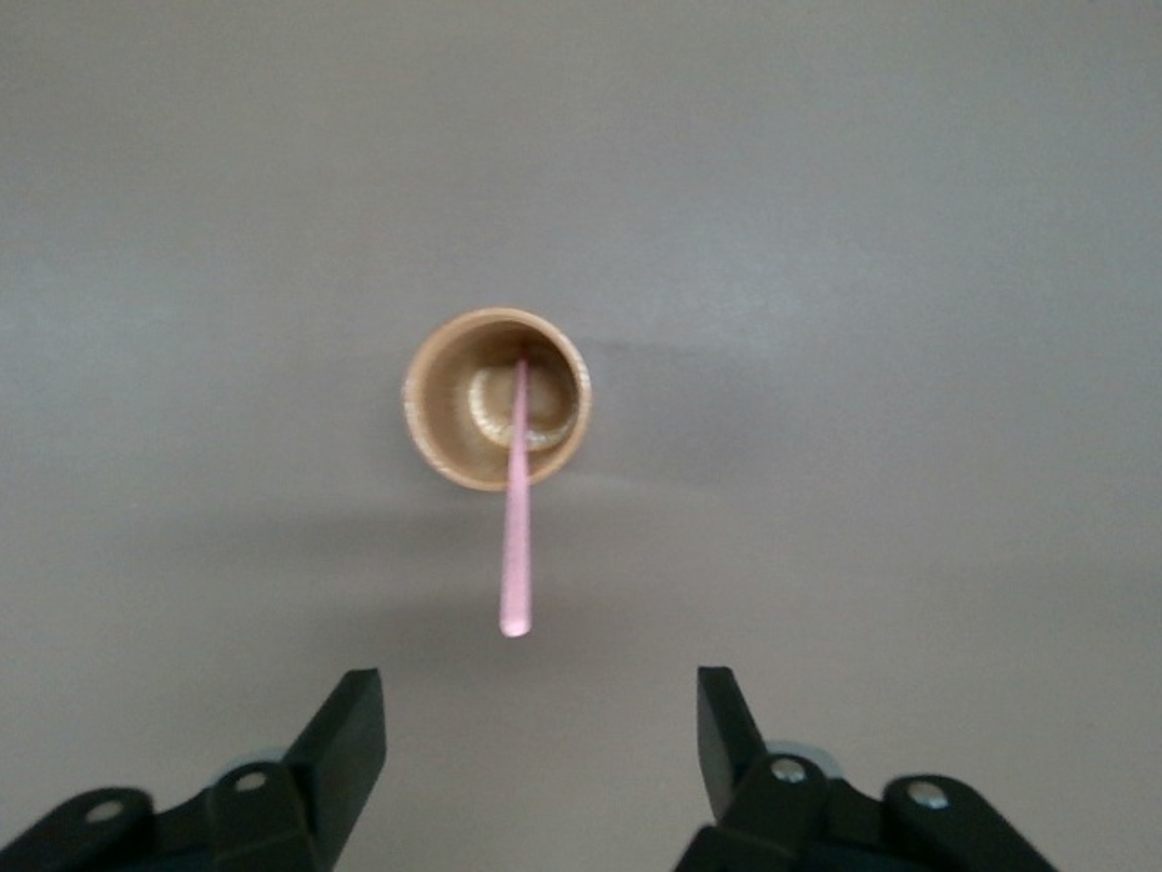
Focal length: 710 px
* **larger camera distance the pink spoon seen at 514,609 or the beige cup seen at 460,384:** beige cup
